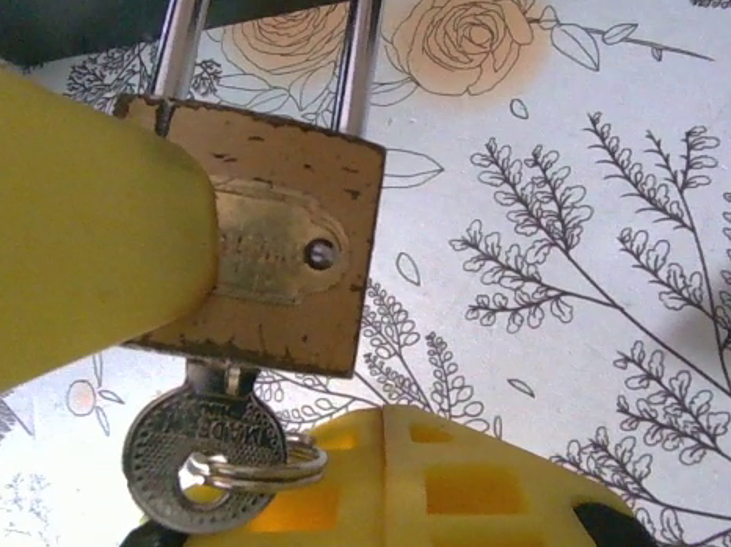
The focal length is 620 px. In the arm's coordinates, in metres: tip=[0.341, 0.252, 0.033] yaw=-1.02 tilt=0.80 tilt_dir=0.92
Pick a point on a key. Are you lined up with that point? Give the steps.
Key: pixel (210, 417)
Spot straight below the gripper: (382, 438)
Error right in the picture ~ -0.004 m
Error up in the picture ~ 0.005 m
Picture right, in the arm's axes = (cos(yaw), sin(yaw)) = (cos(-1.02), sin(-1.02)) = (0.523, -0.852)
Picture up, in the arm's axes = (-sin(yaw), cos(yaw)) = (0.852, 0.523)
Move = error right * picture right + error up * picture up = -0.004 * (0.523, -0.852) + 0.005 * (0.852, 0.523) = (0.002, 0.006) m
Target = tip + move = (0.341, 0.252) + (0.002, 0.006) = (0.343, 0.258) m
Length of the move = sqrt(0.002**2 + 0.006**2) = 0.006 m
Lined up (within 0.02 m)? 0.006 < 0.02, so yes
